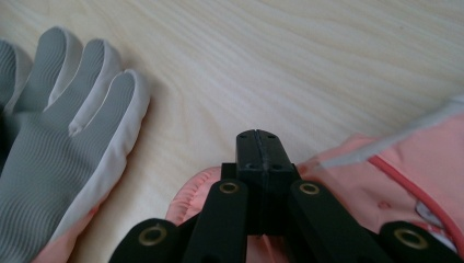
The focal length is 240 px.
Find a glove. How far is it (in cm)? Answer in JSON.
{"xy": [74, 103], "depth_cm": 14.5}
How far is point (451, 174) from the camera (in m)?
0.105
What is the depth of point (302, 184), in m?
0.074
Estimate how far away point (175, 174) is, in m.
0.150
